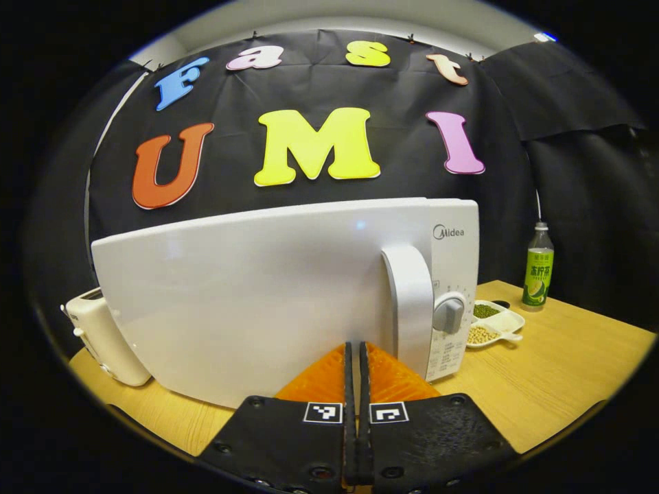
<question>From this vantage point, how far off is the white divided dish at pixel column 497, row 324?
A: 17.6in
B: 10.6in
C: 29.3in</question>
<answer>B: 10.6in</answer>
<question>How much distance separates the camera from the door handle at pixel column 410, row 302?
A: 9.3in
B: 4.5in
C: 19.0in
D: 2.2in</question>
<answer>B: 4.5in</answer>
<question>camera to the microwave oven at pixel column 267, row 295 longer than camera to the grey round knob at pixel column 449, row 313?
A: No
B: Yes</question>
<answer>A: No</answer>
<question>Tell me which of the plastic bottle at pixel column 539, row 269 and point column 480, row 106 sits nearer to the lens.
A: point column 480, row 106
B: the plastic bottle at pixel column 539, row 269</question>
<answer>B: the plastic bottle at pixel column 539, row 269</answer>
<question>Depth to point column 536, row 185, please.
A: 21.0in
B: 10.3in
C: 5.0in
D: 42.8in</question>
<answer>A: 21.0in</answer>
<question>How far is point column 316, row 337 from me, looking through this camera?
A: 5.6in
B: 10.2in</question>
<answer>A: 5.6in</answer>
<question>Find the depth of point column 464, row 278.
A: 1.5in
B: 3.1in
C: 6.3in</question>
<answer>C: 6.3in</answer>
